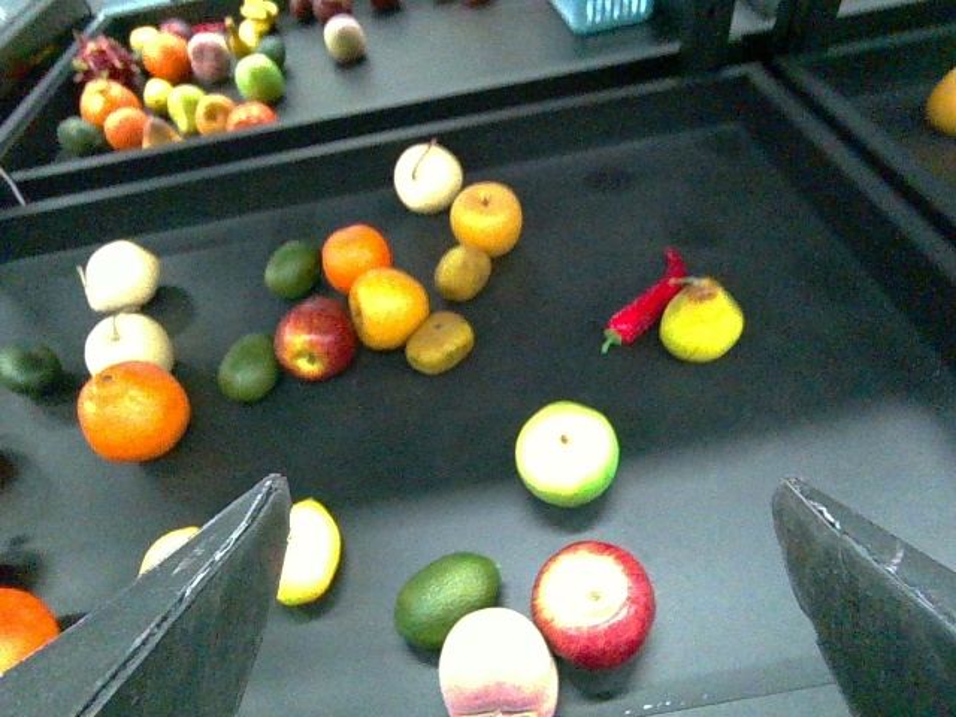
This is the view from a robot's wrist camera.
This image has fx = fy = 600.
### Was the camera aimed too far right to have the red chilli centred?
no

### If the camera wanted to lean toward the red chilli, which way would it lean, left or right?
right

